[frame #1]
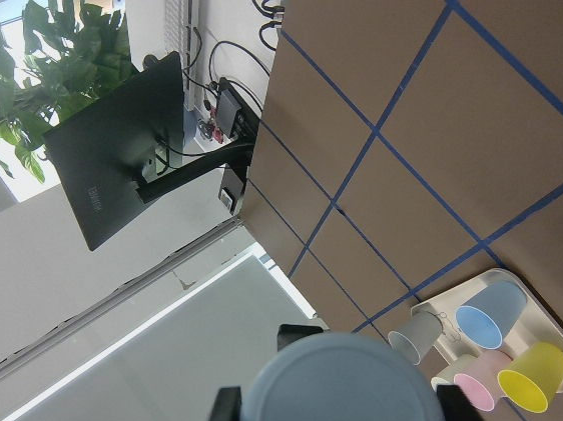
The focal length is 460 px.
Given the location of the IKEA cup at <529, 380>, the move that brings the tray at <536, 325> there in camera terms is 1.4 inches left, 2.6 inches down and 2.0 inches back.
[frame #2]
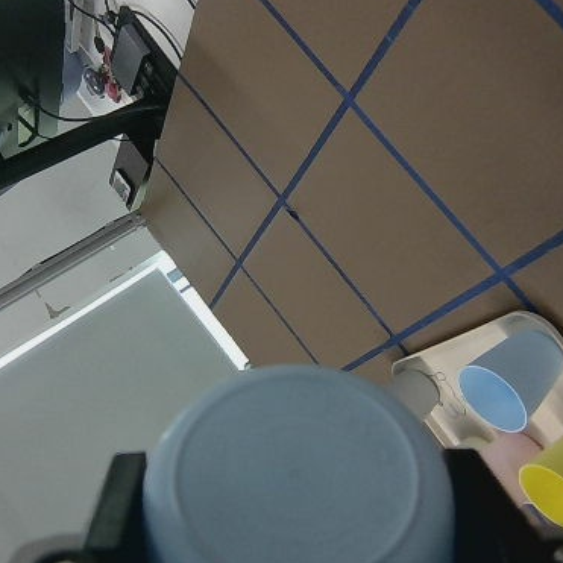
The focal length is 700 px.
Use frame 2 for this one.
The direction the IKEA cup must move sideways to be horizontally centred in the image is left.
